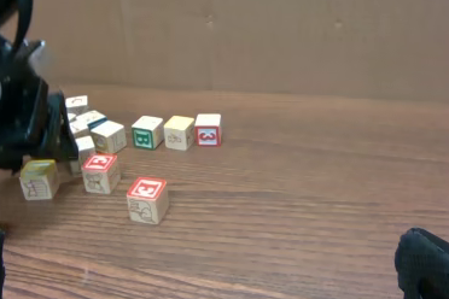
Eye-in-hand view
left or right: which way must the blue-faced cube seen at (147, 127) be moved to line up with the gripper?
Right.
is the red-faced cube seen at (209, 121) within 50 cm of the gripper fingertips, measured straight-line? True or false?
True.
